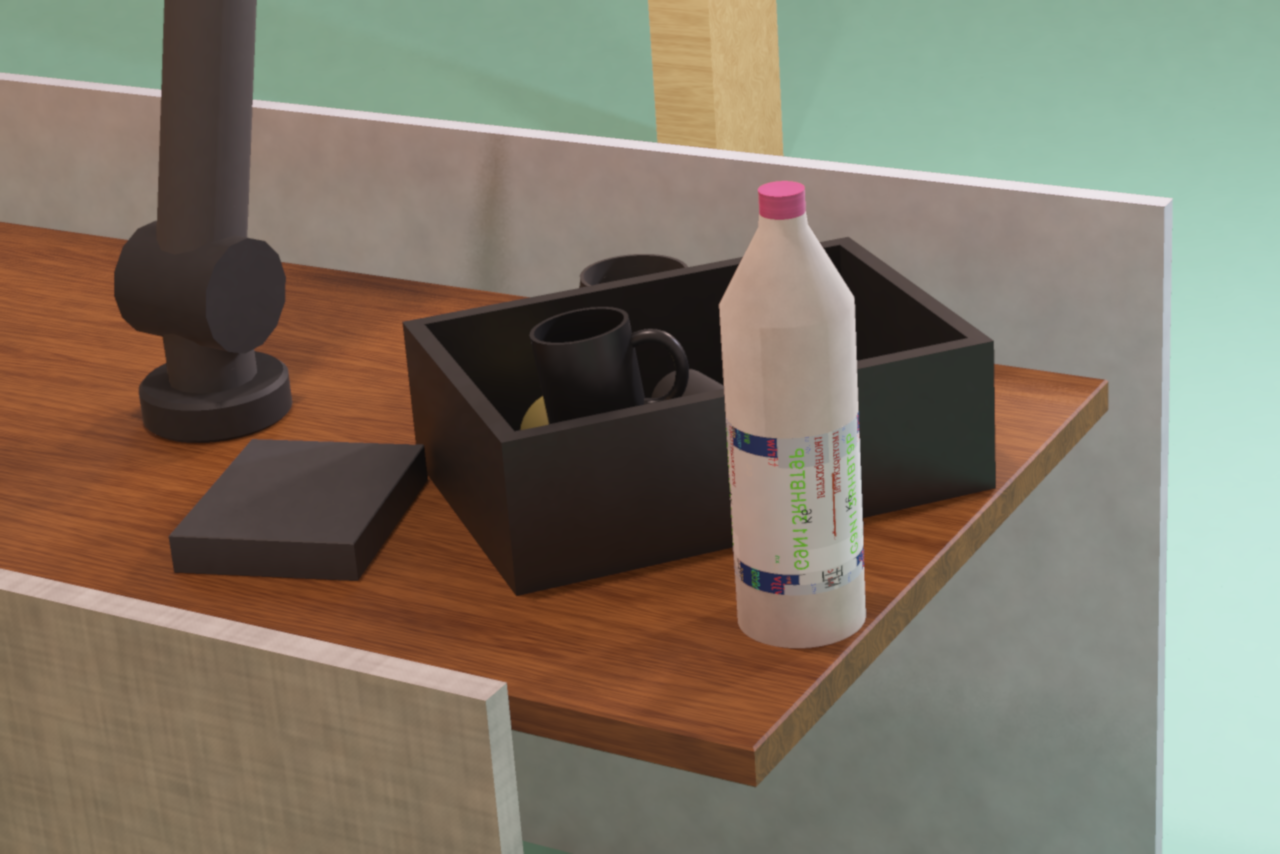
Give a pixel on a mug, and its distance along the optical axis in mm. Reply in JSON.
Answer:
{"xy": [596, 363], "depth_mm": 1882}

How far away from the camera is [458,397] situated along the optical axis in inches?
75.63

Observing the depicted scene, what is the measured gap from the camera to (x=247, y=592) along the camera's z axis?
190.7cm

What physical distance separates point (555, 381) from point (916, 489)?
0.285 metres

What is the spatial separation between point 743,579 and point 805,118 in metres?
3.467

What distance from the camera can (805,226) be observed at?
169.4 cm

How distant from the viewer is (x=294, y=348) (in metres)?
2.343

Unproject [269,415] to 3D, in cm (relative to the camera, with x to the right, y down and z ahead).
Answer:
(-30.6, -0.9, 217.4)

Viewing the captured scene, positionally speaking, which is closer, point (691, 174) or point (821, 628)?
point (821, 628)

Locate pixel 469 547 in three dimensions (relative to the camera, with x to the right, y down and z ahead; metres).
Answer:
(-0.126, 0.089, 1.951)

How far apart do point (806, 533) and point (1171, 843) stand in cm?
117.0

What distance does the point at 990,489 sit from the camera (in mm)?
1982

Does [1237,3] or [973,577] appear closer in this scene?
[973,577]

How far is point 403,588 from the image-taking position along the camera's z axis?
1897 mm

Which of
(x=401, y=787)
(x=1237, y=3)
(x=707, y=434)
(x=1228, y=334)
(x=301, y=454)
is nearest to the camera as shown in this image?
(x=401, y=787)

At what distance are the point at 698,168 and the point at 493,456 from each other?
0.626 m

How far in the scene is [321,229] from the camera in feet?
8.712

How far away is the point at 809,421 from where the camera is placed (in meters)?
1.710
